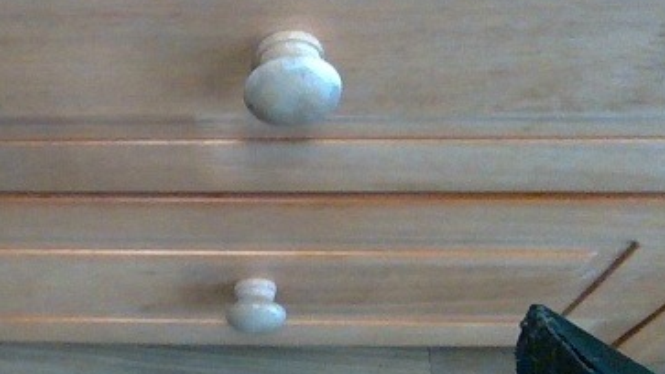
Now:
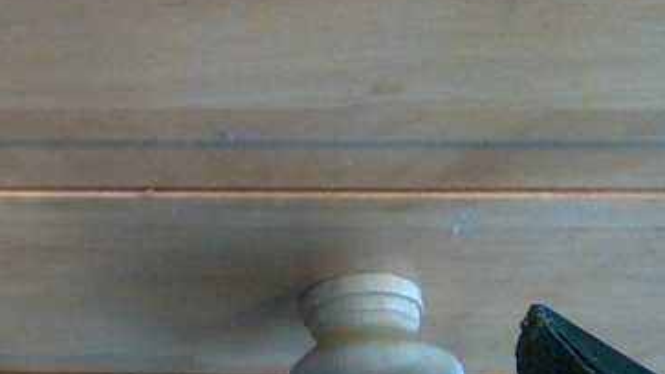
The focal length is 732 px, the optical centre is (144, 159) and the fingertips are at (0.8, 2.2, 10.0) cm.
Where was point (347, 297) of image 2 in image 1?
[278, 41]
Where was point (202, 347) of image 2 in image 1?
[200, 103]
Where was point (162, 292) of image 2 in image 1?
[173, 50]
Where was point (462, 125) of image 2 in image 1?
out of view
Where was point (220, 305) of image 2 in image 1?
[209, 57]
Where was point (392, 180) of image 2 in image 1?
out of view
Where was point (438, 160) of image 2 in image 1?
out of view
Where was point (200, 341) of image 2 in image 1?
[198, 98]
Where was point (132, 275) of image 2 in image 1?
[155, 36]
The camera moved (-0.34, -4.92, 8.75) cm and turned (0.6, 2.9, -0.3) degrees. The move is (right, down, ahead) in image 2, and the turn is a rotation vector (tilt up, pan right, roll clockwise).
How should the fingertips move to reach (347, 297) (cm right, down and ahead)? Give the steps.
Match in image 1: (278, 41)
Lens distortion: small
Corrected for the turn = (278, 41) rotated by (-0.6, -2.9, 0.3) degrees = (240, 50)
Disparity in y = 50 - 297 = -247 px
Pixels from centre = 50 - 159 = -109 px
Depth = (focal length × move down - pixels from centre × move ahead) / disparity = (732 × (-4.92) - (-109) × 8.75) / (-247) = (-3601.44 - (-953.75)) / (-247) = -2647.69 / (-247) = 10.7 cm
Right of the camera = (x - centre x) × depth / focal length = (347 - 144) × 10.7 / 732 = 3.0 cm
Down from the camera = (y - centre y) × depth / focal length = (297 - 159) × 10.7 / 732 = 2.0 cm
Offset = (right, down, depth) - fingertips = (3.0, 2.0, 10.7) - (0.8, 2.2, 10.0) = (2.2, -0.2, 0.7) cm
If I closed now, would that point be between the fingertips? maybe
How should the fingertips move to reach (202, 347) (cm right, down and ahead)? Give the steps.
Match in image 1: (200, 103)
Lens distortion: small
Corrected for the turn = (200, 103) rotated by (-0.6, -2.9, 0.3) degrees = (163, 111)
Disparity in y = 111 - 347 = -236 px
Pixels from centre = 111 - 159 = -48 px
Depth = (focal length × move down - pixels from centre × move ahead) / disparity = (732 × (-4.92) - (-48) × 8.75) / (-236) = (-3601.44 - (-420)) / (-236) = -3181.44 / (-236) = 13.5 cm
Right of the camera = (x - centre x) × depth / focal length = (202 - 144) × 13.5 / 732 = 1.1 cm
Down from the camera = (y - centre y) × depth / focal length = (347 - 159) × 13.5 / 732 = 3.5 cm
Offset = (right, down, depth) - fingertips = (1.1, 3.5, 13.5) - (0.8, 2.2, 10.0) = (0.3, 1.3, 3.5) cm
If I closed now, would that point be between the fingertips? no
